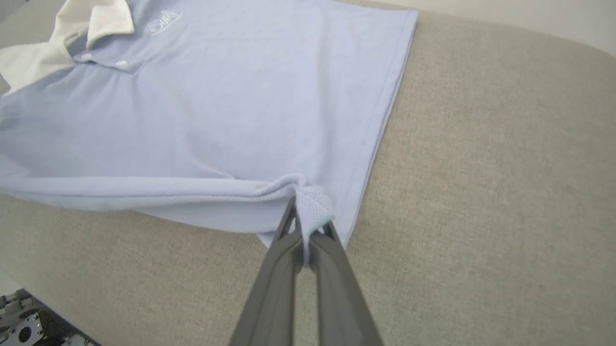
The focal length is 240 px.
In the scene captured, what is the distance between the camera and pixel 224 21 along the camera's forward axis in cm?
31.5

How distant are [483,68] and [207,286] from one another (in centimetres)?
34.9

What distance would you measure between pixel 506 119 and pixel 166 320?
34.7cm

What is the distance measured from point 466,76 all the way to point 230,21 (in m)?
0.298

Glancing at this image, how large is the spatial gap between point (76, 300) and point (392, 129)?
1.041 ft

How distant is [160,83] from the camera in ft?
0.868

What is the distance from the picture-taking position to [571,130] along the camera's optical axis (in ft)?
0.713

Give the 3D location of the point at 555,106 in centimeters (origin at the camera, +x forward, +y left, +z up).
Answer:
(23.0, -25.3, 6.7)

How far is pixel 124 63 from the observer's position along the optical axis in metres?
0.283

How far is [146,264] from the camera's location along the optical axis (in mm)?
198

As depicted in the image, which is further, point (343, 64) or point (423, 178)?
point (343, 64)

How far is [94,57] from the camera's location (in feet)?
0.943

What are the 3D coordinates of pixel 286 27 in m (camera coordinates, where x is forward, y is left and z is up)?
(0.300, 0.026, 0.184)

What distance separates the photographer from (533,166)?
0.202 m

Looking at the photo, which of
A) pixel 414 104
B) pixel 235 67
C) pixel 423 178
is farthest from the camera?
pixel 235 67

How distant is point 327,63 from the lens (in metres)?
0.262

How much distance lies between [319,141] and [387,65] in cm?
12.4

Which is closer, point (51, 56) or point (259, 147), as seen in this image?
point (259, 147)

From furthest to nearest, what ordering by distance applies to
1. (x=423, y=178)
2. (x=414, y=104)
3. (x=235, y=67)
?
(x=235, y=67)
(x=414, y=104)
(x=423, y=178)

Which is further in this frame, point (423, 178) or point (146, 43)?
point (146, 43)

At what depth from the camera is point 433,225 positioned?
0.607 ft

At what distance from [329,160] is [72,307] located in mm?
255

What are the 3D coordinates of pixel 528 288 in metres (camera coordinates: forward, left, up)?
(0.165, -0.161, -0.085)
